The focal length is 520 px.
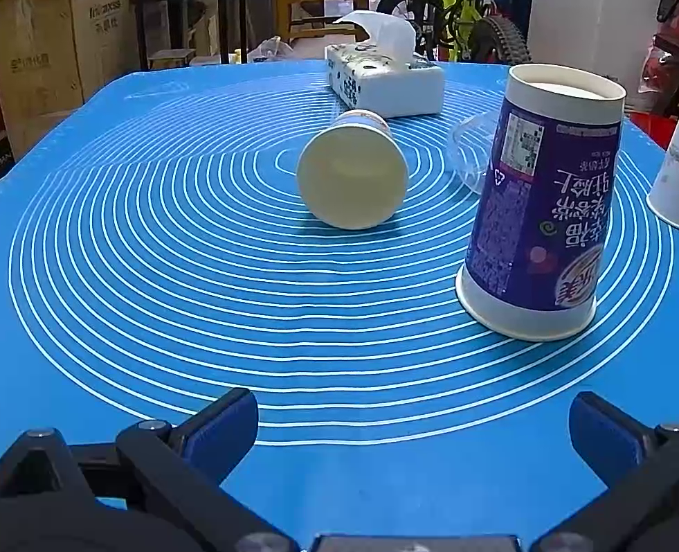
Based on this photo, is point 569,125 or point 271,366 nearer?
point 569,125

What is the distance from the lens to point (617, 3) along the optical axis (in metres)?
1.112

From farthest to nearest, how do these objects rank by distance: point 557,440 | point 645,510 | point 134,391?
point 134,391 > point 557,440 > point 645,510

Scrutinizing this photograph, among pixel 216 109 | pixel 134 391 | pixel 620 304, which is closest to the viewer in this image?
pixel 134 391

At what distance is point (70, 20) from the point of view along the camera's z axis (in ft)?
2.334

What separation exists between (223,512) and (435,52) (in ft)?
4.067

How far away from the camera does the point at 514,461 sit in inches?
7.24

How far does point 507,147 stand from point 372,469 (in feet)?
0.466

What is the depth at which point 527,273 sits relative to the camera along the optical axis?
220 millimetres

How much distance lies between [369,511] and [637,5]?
4.815ft

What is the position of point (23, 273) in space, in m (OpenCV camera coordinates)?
(-0.209, -0.001, 0.293)

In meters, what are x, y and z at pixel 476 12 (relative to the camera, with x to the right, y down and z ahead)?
(0.288, -0.589, 1.017)

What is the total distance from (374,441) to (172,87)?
1.764 ft

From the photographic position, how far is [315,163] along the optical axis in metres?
0.296

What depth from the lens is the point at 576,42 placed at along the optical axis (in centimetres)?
132.4

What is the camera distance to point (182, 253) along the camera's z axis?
1.002ft

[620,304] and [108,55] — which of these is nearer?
[620,304]

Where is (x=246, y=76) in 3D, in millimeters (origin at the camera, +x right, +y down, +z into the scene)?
(-122, -246, 607)

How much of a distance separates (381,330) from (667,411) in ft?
0.464

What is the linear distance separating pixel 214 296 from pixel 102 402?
0.086 m

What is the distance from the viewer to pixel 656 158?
1.338ft

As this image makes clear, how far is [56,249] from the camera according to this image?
0.313m

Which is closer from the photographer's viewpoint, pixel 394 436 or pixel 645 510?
pixel 645 510
